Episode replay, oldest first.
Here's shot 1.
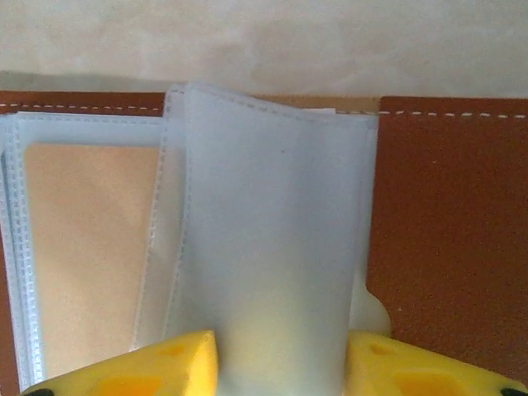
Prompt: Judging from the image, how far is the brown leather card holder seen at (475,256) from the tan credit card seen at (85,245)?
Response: 9.0cm

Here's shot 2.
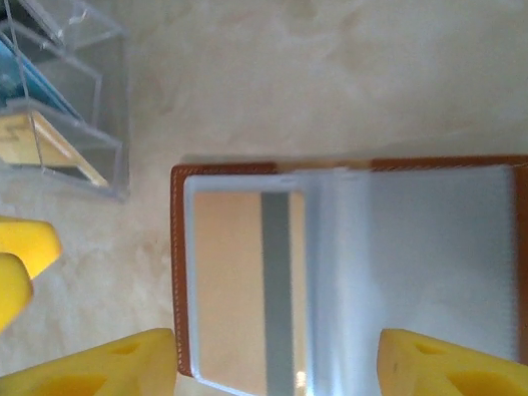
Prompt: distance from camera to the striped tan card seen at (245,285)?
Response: 16.5cm

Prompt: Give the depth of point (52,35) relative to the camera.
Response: 19.2cm

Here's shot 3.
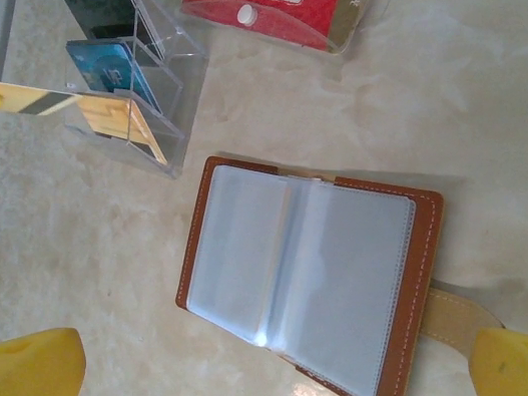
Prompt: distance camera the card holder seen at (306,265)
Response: 20.6cm

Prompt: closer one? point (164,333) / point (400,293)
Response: Point (400,293)

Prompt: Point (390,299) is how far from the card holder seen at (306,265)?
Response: 4.8cm

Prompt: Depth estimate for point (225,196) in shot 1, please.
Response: 8.6cm

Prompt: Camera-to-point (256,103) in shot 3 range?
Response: 25.6cm

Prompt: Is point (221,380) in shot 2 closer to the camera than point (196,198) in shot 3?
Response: Yep

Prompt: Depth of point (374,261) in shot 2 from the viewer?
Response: 13.3cm

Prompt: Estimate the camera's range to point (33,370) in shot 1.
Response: 10.9cm

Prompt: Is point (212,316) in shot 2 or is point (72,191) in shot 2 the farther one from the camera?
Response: Point (72,191) in shot 2

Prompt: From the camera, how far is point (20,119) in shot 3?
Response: 51.5cm

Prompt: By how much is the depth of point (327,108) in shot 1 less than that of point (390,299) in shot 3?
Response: 9.0cm

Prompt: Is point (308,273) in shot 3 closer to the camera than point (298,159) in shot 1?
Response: Nope

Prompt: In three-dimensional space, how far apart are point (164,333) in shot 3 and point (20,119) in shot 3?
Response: 38.9cm

